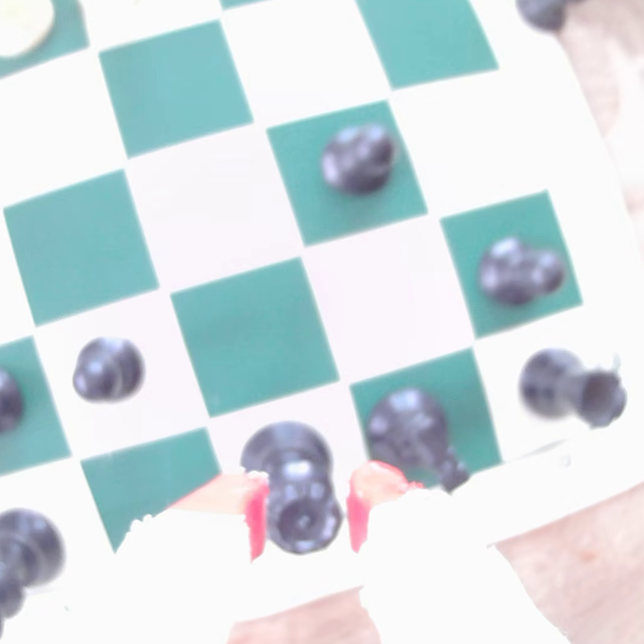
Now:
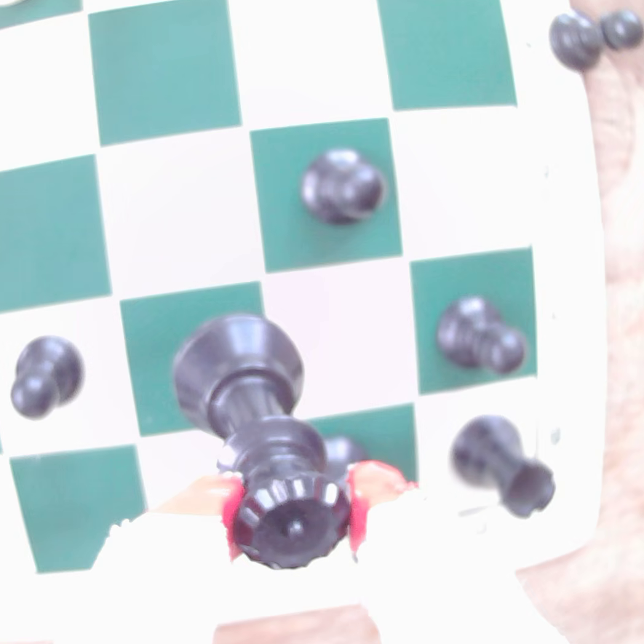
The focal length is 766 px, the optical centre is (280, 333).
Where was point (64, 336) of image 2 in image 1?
[119, 335]
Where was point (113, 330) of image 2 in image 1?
[167, 322]
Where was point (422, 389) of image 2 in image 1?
[478, 333]
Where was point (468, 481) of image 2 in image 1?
[542, 413]
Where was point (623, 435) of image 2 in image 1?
out of view
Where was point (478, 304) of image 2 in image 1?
[510, 243]
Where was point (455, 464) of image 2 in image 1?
[525, 399]
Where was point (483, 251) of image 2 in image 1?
[506, 192]
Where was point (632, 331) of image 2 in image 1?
out of view
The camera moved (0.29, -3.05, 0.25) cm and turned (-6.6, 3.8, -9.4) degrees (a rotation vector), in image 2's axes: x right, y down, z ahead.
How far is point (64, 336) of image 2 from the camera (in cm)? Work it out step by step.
In image 1: (119, 335)
Lens distortion: too large to triangulate
Depth by eye ≈ 18.5 cm
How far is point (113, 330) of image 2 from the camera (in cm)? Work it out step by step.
In image 1: (167, 322)
Lens distortion: small
With the camera's turn undone = (167, 322) rotated by (6.6, -3.8, 9.4) degrees = (124, 210)
Shift in y = 210 - 330 = -120 px
Pixels from centre = 210 - 333 = -123 px
Depth = (focal length * move down - pixels from centre * move ahead) / shift = (766 * (-3.05) - (-123) * 0.25) / (-120) = (-2336.3 - (-30.75)) / (-120) = -2305.55 / (-120) = 19.2 cm
